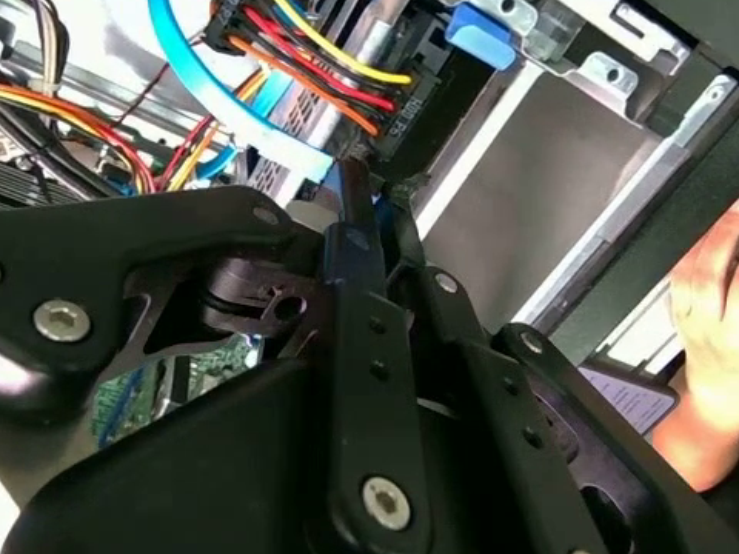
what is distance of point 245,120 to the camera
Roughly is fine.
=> Around 15 cm.
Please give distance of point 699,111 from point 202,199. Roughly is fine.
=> Around 13 cm.
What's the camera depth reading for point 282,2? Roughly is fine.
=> Around 14 cm.
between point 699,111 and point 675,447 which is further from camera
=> Point 675,447.
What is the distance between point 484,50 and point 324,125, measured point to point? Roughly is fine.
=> Around 5 cm.
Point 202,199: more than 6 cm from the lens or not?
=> Yep.
